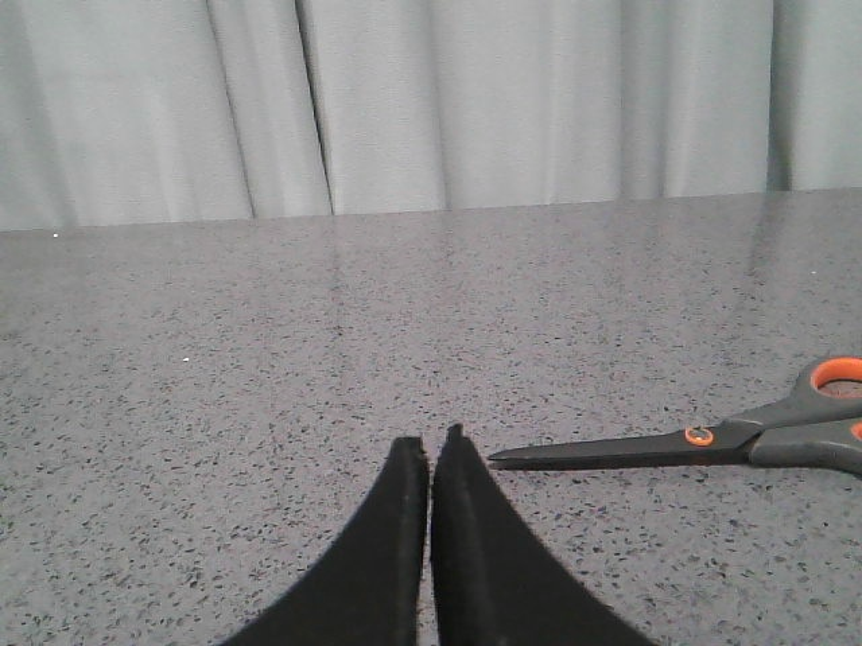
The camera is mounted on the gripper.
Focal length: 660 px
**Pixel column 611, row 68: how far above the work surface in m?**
0.115 metres.

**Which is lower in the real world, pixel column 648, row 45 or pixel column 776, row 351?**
Pixel column 776, row 351.

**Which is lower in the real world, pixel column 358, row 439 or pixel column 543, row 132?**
Pixel column 358, row 439.

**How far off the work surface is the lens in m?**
0.166 metres.

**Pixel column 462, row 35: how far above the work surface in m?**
0.147 metres.

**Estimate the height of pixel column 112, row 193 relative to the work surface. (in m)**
0.028 metres.

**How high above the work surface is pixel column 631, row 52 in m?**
0.126 metres.

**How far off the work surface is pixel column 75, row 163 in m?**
0.057 metres.

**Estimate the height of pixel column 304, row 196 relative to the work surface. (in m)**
0.019 metres.

